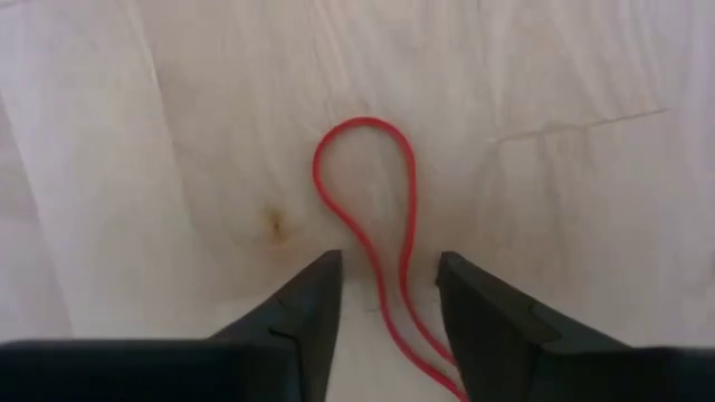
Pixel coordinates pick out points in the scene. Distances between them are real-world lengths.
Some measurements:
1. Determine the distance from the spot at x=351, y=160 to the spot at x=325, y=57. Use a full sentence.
Measured in 3D, the distance from the spot at x=351, y=160 to the spot at x=325, y=57 is 2.7 cm.
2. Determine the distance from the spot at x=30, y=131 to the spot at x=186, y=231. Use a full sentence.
Measured in 3D, the distance from the spot at x=30, y=131 to the spot at x=186, y=231 is 5.0 cm.
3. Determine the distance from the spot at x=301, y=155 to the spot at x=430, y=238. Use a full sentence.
Measured in 3D, the distance from the spot at x=301, y=155 to the spot at x=430, y=238 is 4.2 cm.
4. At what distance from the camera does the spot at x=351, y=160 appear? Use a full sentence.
By my estimate, the spot at x=351, y=160 is 9.8 cm from the camera.
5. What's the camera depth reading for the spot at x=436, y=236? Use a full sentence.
From the viewpoint of this photo, the spot at x=436, y=236 is 10.0 cm away.
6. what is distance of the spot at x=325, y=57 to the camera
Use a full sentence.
The distance between the lens and the spot at x=325, y=57 is 9.4 cm.
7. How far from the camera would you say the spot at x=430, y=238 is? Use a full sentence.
The image puts the spot at x=430, y=238 at a depth of 10.0 cm.
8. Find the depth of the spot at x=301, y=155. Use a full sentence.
In camera coordinates, the spot at x=301, y=155 has a depth of 9.8 cm.
